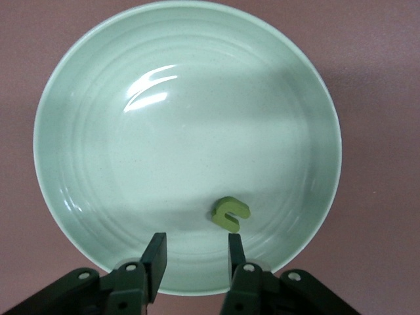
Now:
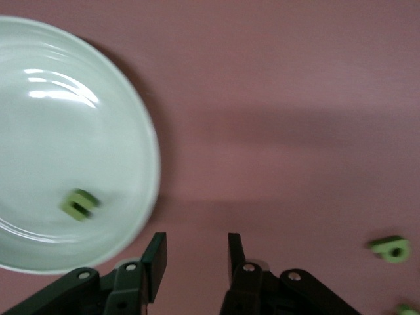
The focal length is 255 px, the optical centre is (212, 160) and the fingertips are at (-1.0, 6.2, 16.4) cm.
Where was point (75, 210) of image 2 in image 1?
[226, 220]
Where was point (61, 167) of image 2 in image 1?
[206, 174]
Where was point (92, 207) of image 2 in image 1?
[244, 215]
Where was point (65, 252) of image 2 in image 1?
[218, 268]
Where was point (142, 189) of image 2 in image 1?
[309, 191]
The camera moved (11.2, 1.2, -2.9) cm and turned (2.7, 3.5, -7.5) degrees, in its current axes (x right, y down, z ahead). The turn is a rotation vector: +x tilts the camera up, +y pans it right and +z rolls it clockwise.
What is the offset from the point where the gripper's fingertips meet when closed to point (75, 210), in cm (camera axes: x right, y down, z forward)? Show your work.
Match in image 1: (226, 220)
Lens distortion: small
Without the rotation = (226, 220) rotated by (-2.7, -3.5, 7.5) degrees = (202, 233)
Parallax in x = 202 - 75 = 127 px
Pixels from centre = 202 - 212 = -10 px
Depth = (focal length * move right - pixels from centre * move ahead) / parallax = (255 * 11.2 - (-10) * (-2.9)) / 127 = (2856 - 29) / 127 = 2827 / 127 = 22.3 cm
Right of the camera = (x - centre x) * depth / focal length = (75 - 212) * 22.3 / 255 = -12.0 cm
Down from the camera = (y - centre y) * depth / focal length = (210 - 160) * 22.3 / 255 = 4.4 cm
Offset = (right, down, depth) - fingertips = (-12.0, 4.4, 22.3) - (-1.0, 6.2, 16.4) = (-11.0, -1.8, 5.9) cm
Between the fingers? no
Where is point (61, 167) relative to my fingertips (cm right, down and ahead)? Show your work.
Match in image 1: (206, 174)
Lens distortion: small
Without the rotation = (206, 174) rotated by (-2.7, -3.5, 7.5) degrees = (188, 184)
Parallax in x = 188 - 61 = 127 px
Pixels from centre = 188 - 212 = -24 px
Depth = (focal length * move right - pixels from centre * move ahead) / parallax = (255 * 11.2 - (-24) * (-2.9)) / 127 = (2856 - 69.6) / 127 = 2786.4 / 127 = 21.9 cm
Right of the camera = (x - centre x) * depth / focal length = (61 - 212) * 21.9 / 255 = -13.0 cm
Down from the camera = (y - centre y) * depth / focal length = (167 - 160) * 21.9 / 255 = 0.6 cm
Offset = (right, down, depth) - fingertips = (-13.0, 0.6, 21.9) - (-1.0, 6.2, 16.4) = (-12.0, -5.6, 5.5) cm
Between the fingers? no
